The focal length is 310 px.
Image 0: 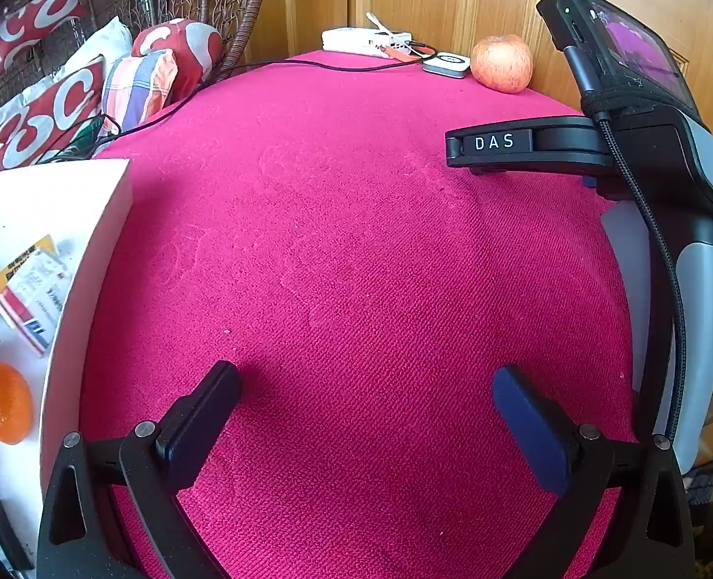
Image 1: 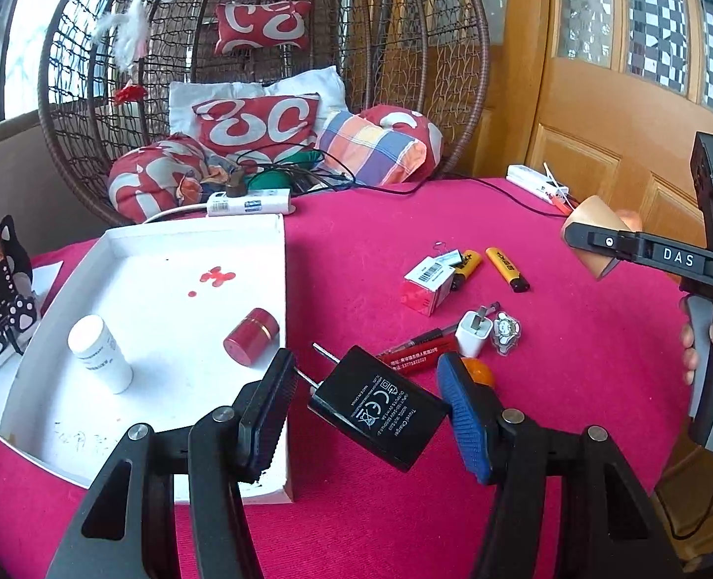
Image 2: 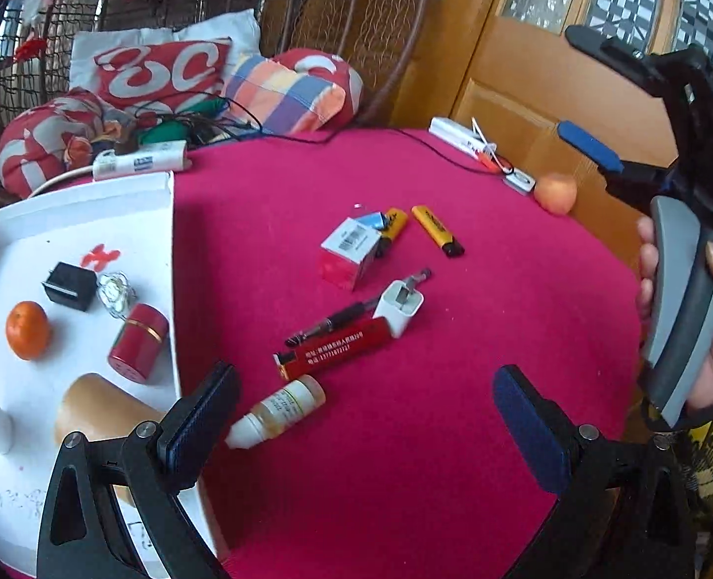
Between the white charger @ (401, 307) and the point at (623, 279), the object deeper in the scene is the point at (623, 279).
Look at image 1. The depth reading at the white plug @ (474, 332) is 0.235 metres.
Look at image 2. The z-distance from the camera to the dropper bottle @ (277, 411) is 0.148 metres.
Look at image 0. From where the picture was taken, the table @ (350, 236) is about 0.157 metres away.
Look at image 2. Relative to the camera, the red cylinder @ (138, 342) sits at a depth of 0.139 metres.
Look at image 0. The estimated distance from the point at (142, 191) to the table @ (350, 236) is 0.185 metres.
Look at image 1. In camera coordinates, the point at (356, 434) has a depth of 0.096 metres.
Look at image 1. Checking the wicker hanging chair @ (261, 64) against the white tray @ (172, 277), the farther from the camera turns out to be the wicker hanging chair.
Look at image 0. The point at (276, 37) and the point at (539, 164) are 0.711 metres apart.
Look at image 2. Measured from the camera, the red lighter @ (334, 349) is 0.187 metres away.
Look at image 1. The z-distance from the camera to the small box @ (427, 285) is 0.272 metres.
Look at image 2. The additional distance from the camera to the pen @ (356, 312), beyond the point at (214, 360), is 0.044 metres.
